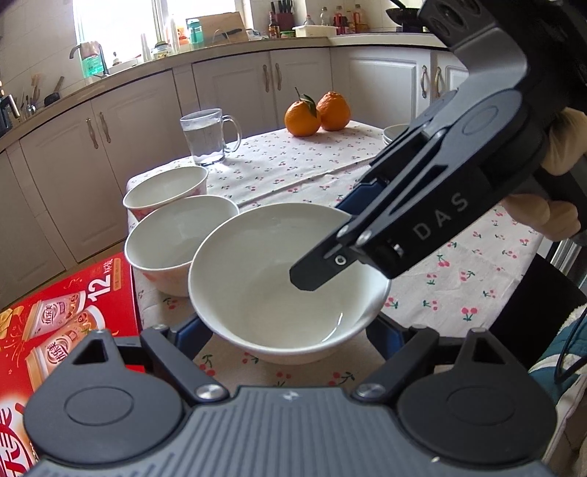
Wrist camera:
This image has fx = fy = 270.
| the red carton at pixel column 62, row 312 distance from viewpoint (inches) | 9.9 |
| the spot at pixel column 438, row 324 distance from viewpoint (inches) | 7.1 |
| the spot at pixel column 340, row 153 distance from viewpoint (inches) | 18.5 |
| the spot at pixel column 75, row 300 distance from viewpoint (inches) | 10.5 |
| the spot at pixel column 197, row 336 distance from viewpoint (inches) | 4.7 |
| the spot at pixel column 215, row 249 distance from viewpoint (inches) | 6.3 |
